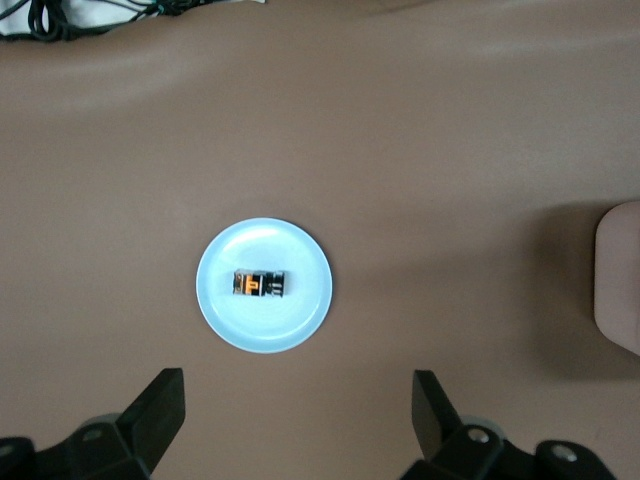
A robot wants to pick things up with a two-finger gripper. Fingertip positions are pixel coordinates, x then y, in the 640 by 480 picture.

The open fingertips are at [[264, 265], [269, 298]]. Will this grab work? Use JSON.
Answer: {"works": true}

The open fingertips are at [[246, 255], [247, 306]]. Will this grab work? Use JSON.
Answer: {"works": true}

